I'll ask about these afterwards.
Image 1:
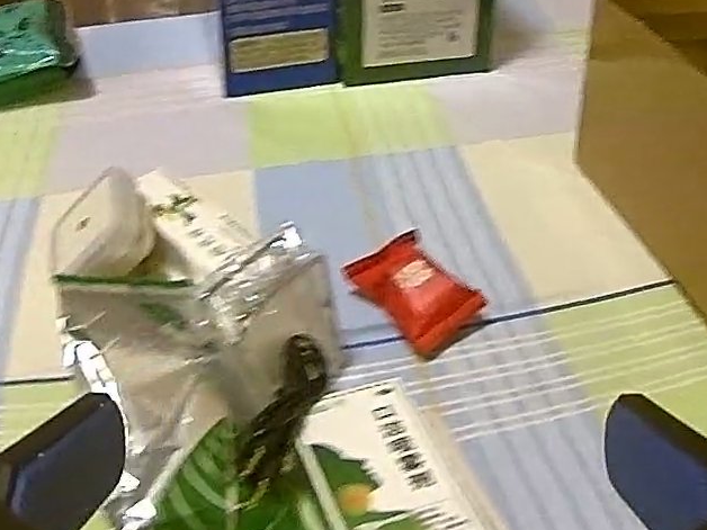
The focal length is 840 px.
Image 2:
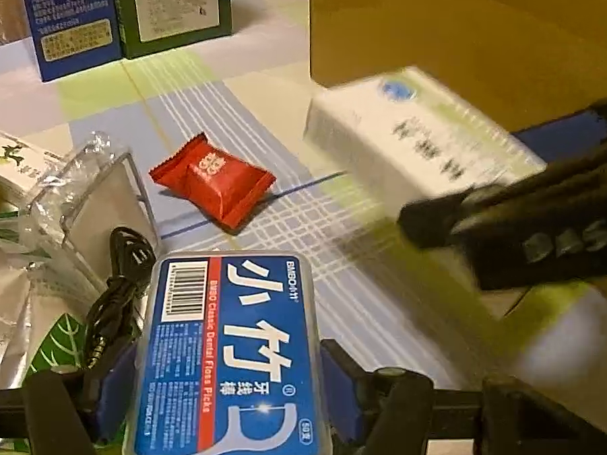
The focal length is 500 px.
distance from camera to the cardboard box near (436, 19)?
27.4cm

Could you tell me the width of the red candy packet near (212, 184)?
3.8cm

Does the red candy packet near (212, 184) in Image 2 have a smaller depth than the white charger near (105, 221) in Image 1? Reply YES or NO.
YES

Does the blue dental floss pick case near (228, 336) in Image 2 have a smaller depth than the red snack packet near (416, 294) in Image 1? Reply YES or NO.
YES

